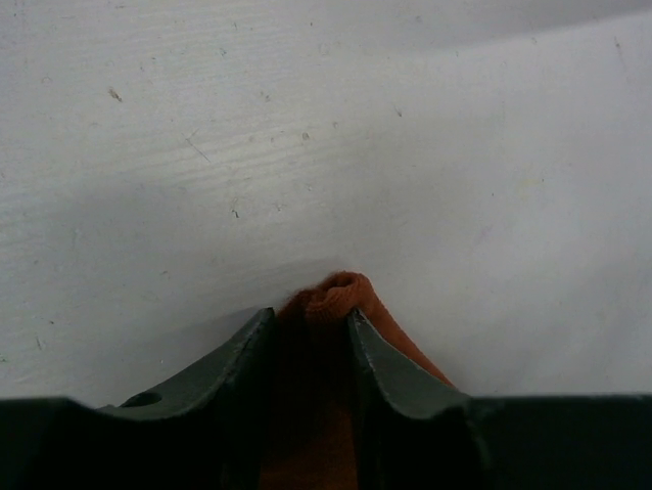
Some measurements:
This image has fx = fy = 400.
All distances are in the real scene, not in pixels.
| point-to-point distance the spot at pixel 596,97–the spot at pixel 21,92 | 26.2 centimetres |
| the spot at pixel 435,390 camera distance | 7.5 centimetres |
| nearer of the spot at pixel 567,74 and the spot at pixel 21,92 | the spot at pixel 21,92 |
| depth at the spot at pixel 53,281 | 12.6 centimetres |
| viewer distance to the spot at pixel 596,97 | 21.6 centimetres |
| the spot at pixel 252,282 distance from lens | 15.0 centimetres |
